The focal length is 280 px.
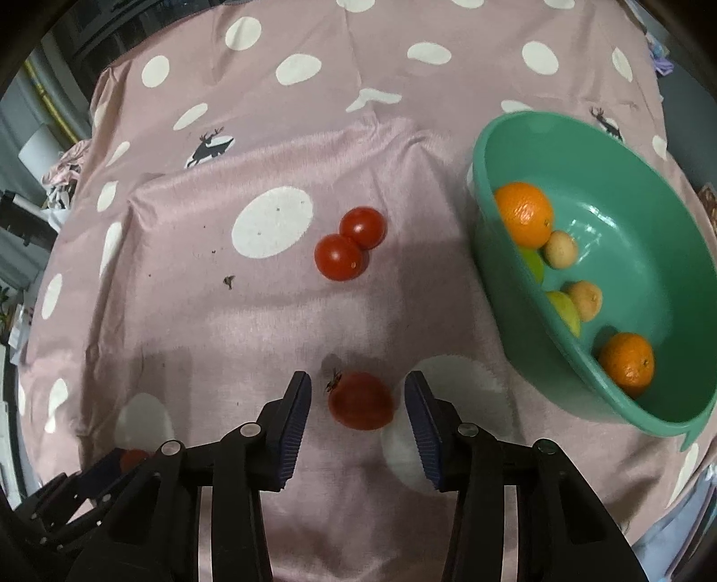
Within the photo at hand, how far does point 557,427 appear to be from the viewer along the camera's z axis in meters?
0.114

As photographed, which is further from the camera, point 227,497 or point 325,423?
point 325,423

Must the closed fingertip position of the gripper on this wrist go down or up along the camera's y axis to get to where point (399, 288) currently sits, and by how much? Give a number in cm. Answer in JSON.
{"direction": "up", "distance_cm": 4.7}

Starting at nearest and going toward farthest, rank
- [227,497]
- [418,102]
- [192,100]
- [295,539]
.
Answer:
[227,497]
[295,539]
[418,102]
[192,100]

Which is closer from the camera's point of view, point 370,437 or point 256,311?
point 370,437

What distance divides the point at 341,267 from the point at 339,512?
0.437ft

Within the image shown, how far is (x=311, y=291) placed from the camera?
0.551 ft

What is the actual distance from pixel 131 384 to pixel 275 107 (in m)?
0.348

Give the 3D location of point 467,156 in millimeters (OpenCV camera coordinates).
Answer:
(86, -118, 182)

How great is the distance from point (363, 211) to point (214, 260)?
0.391ft

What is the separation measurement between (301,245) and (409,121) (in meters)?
0.134

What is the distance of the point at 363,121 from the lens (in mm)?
189

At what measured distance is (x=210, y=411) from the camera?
14.5cm

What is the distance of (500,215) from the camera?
8.7 centimetres

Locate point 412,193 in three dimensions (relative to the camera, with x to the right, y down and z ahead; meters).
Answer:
(0.036, -0.074, 0.167)

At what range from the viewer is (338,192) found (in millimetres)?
201

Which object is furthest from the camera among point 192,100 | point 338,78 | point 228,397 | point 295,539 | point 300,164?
point 192,100

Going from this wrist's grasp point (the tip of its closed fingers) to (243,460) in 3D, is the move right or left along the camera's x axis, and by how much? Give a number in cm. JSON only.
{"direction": "left", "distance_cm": 3.2}

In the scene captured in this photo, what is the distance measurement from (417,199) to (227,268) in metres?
0.142

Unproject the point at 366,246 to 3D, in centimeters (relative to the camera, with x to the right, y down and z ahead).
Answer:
(0.6, -3.7, 16.6)

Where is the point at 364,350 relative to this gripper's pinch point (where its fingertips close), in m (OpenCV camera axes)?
(0.003, -0.013, 0.019)

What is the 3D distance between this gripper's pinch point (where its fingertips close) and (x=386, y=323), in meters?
0.038

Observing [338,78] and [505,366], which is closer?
[505,366]

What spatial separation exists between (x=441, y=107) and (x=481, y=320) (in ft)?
0.859

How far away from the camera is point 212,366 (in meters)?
0.157

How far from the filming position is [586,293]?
0.403ft

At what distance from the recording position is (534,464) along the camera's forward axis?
60 millimetres
